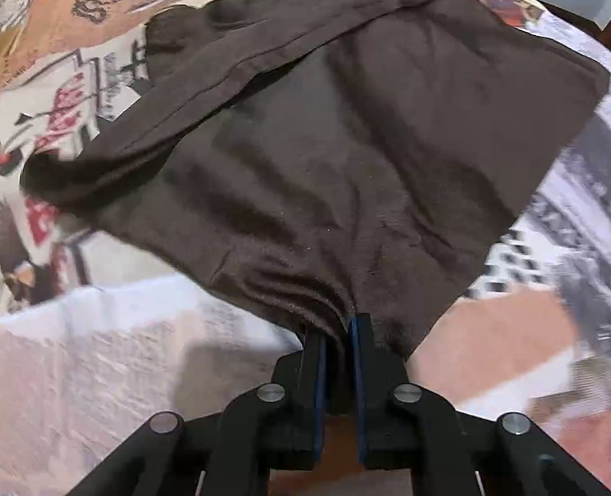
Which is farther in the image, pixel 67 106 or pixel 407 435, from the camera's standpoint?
pixel 67 106

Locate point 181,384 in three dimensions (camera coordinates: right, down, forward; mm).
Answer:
(-51, 55, 128)

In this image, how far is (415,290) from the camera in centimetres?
13.0

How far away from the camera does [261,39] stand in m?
0.17

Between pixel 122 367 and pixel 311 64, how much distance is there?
17.7 cm

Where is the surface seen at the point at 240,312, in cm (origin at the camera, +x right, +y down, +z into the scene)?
(-2.7, 2.7, 14.2)

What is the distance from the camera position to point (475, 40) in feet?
0.63

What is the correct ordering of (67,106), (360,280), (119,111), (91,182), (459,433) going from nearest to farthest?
(459,433)
(360,280)
(91,182)
(119,111)
(67,106)

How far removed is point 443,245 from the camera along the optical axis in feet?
0.46

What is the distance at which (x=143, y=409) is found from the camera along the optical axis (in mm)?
123

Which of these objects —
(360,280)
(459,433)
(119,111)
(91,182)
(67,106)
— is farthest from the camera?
(67,106)

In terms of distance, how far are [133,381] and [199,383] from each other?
0.03 m

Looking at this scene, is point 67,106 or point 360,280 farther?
point 67,106

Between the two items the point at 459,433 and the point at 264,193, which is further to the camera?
the point at 264,193

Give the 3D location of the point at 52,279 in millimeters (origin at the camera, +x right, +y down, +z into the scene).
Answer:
(-138, 18, 153)

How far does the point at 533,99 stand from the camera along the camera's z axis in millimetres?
176

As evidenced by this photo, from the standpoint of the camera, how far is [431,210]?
0.14 meters

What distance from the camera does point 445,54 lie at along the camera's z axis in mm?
181

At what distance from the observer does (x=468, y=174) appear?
0.15 m

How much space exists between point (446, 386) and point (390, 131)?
0.12 meters

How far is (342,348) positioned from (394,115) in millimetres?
113

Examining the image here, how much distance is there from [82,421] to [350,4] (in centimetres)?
28.0

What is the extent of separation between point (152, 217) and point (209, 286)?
4.3 cm
